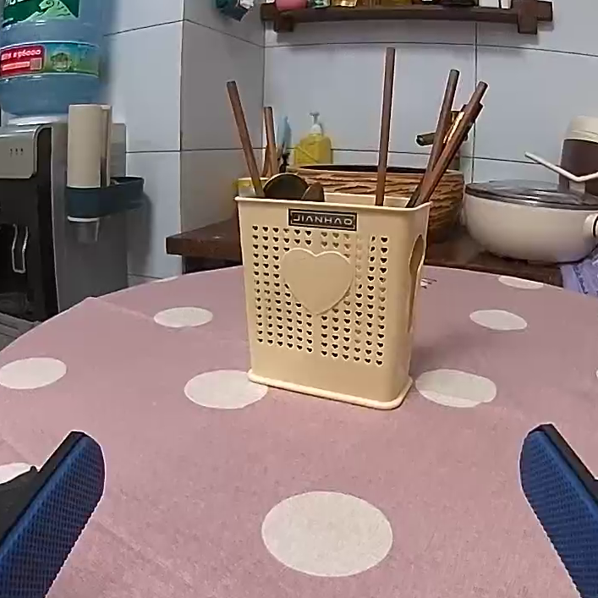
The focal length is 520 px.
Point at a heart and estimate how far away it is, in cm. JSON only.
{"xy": [315, 277], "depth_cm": 38.4}
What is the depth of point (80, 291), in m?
1.07
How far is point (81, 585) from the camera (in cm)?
20.3
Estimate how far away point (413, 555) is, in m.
0.24
